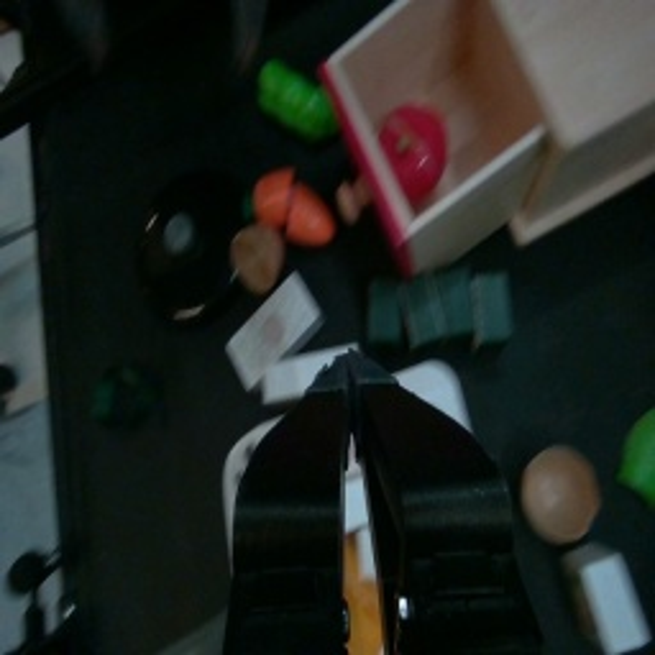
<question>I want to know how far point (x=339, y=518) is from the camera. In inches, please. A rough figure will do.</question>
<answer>3</answer>
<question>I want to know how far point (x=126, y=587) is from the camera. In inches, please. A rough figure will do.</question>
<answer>13</answer>
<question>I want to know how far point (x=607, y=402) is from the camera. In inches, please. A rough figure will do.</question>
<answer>11</answer>
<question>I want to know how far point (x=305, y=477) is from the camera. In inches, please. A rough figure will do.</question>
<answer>3</answer>
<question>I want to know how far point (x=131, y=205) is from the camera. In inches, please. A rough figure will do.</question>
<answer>16</answer>
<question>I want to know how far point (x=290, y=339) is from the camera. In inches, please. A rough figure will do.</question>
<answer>13</answer>
